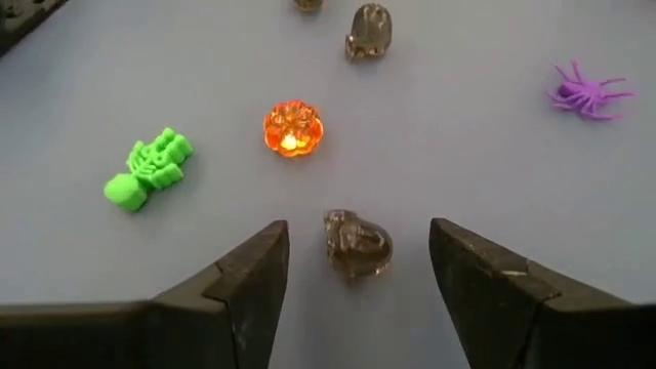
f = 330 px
So in this frame, is the gripper off to the left or the right of the orange pumpkin? Answer: right
To get the orange pumpkin over to the purple spider, would it have to go right or left in the image? Answer: right
